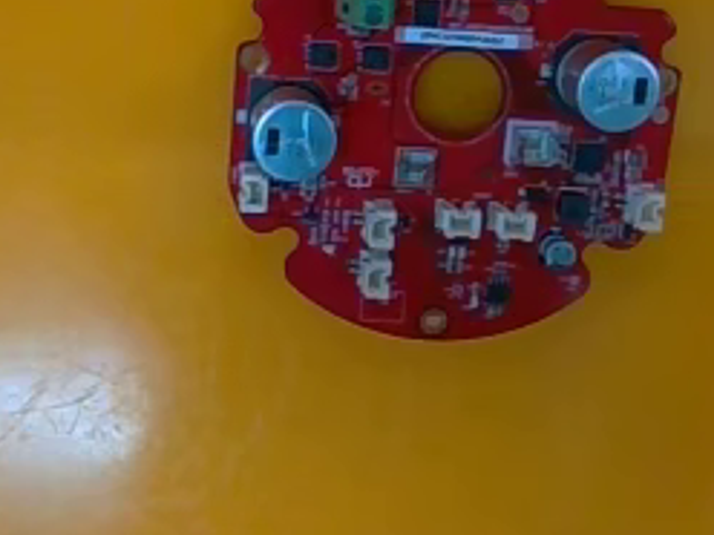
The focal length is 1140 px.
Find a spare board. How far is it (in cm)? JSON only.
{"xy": [450, 122], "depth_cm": 23.5}
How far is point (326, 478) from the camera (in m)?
0.278
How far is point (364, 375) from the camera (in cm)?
26.6
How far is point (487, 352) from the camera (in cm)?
26.4
